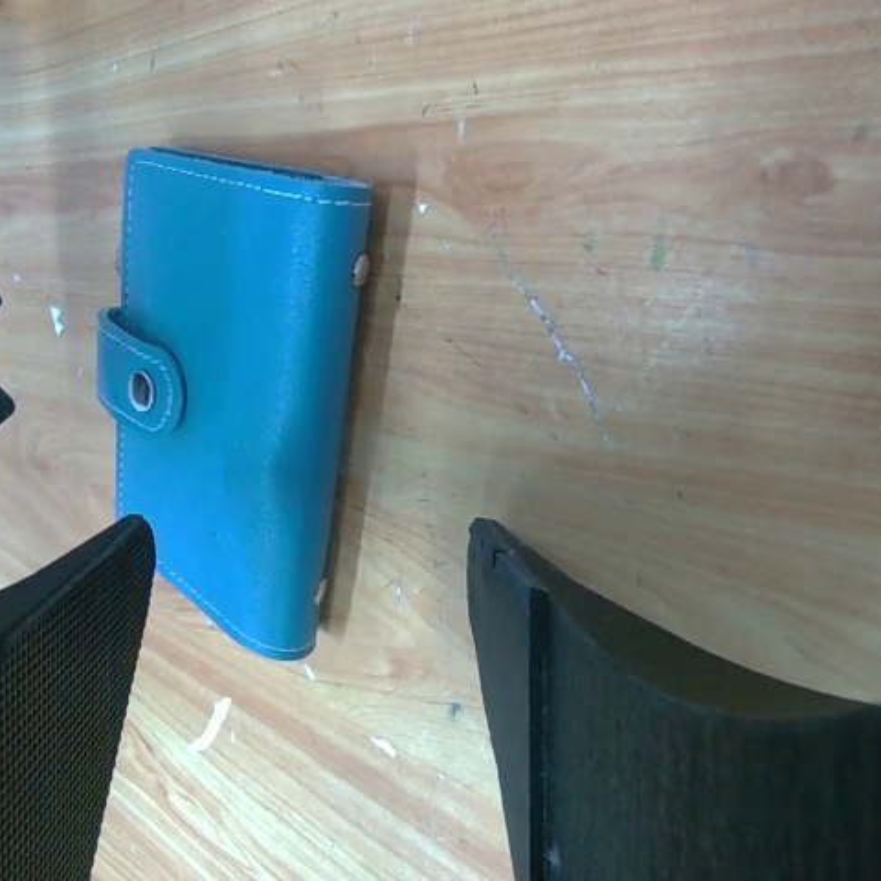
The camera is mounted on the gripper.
The remaining forward travel before the fingers are even with the blue folding wallet at 226,334 is 4.2 centimetres.
The lateral shift required before the jaws line up with the blue folding wallet at 226,334 is 1.8 centimetres to the left.
